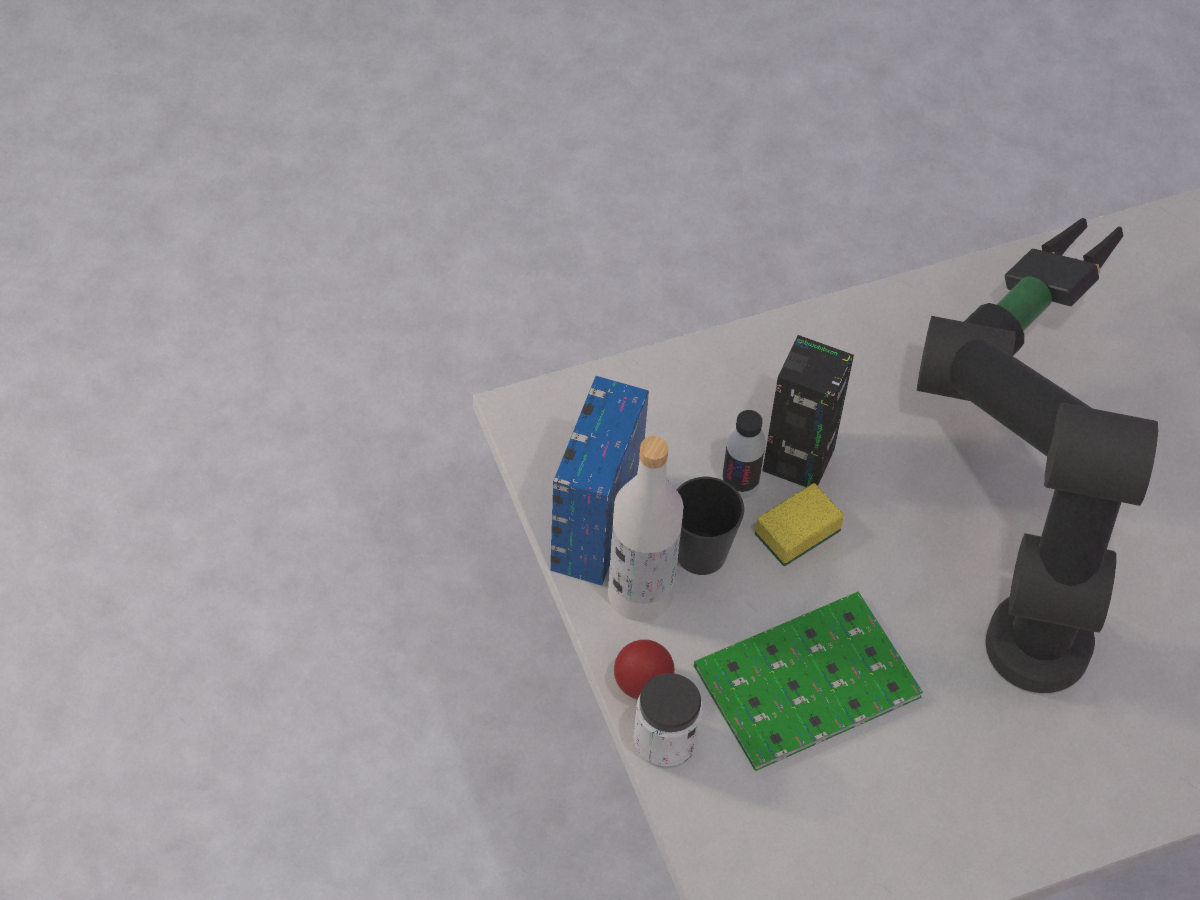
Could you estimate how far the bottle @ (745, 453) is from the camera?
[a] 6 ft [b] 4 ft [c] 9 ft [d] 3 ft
c

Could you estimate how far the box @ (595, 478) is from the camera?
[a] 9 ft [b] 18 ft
a

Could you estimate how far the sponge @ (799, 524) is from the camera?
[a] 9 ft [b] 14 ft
a

